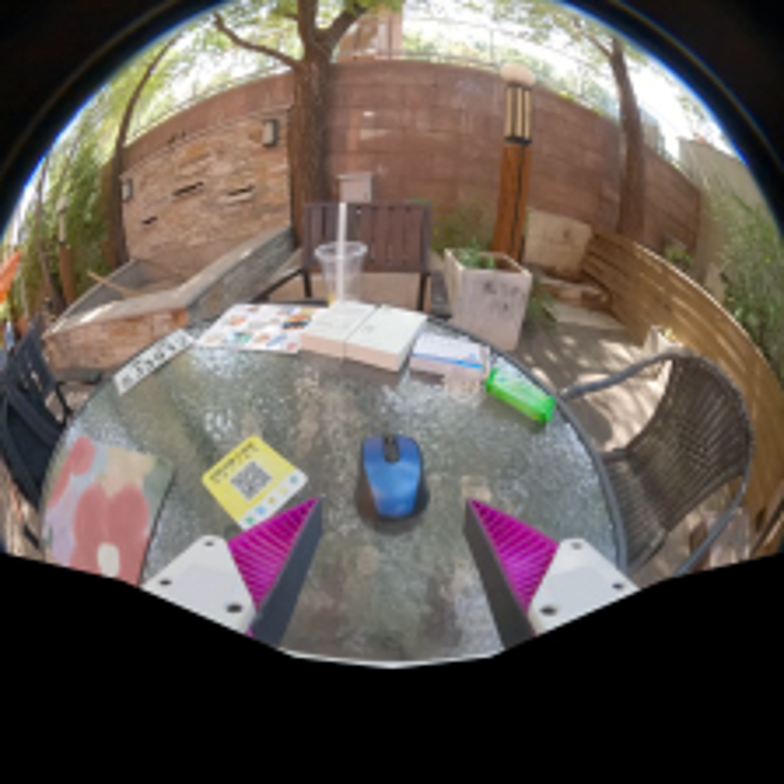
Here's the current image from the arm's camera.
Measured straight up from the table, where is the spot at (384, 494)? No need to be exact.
around 3 cm
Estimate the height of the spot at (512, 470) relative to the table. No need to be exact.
around 0 cm
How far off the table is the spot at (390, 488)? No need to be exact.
around 3 cm
